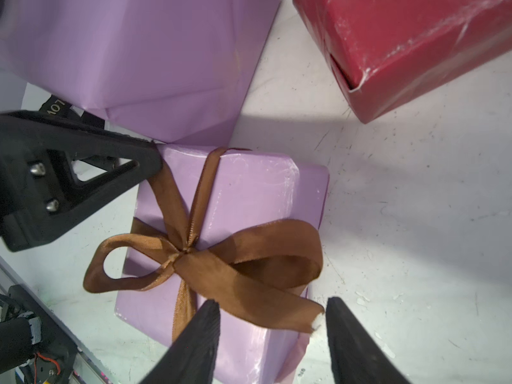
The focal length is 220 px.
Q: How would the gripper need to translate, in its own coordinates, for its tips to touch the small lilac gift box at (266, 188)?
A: left 0.3 centimetres / up 3.0 centimetres / forward 5.1 centimetres
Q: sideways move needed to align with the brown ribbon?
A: left 1.0 centimetres
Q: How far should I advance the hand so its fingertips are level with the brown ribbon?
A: 2.7 centimetres
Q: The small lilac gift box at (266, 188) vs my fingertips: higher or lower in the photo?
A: higher
